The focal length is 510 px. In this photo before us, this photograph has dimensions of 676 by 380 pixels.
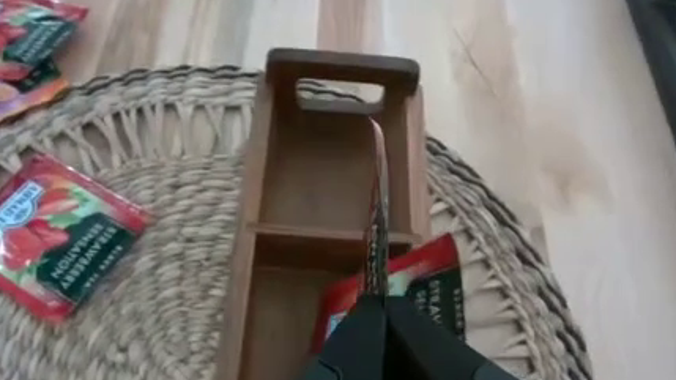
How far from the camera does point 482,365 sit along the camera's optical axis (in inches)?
2.80

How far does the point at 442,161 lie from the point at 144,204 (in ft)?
0.532

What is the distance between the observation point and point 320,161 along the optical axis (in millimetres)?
269

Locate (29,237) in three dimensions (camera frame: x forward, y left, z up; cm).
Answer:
(24.1, 14.9, -2.3)

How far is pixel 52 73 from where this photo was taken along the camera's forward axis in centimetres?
29.6

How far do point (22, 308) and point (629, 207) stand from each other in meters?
0.318

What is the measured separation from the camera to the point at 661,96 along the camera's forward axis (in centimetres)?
33.3

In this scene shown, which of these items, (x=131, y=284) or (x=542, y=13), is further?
(x=542, y=13)

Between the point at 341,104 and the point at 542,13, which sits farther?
the point at 542,13

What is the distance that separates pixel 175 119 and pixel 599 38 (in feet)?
0.943

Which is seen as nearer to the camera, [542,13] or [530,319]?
[530,319]

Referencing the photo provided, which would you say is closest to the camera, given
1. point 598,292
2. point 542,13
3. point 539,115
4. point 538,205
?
point 598,292

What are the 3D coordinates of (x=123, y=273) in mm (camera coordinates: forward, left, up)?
(240, 102, -40)

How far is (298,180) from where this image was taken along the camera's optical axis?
0.263 metres

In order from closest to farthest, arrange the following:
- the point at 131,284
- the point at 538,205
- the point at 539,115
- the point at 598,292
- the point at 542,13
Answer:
the point at 131,284 → the point at 598,292 → the point at 538,205 → the point at 539,115 → the point at 542,13

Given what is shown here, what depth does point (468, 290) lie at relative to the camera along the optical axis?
25.2cm

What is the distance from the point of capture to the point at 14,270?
23.4cm

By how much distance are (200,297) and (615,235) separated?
22.1cm

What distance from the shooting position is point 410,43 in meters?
0.341

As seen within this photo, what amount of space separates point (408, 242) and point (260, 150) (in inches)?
2.94

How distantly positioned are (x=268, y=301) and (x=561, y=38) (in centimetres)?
27.1

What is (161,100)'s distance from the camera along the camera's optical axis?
29.5 cm

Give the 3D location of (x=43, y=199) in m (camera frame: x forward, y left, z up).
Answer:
(0.252, 0.147, -0.005)
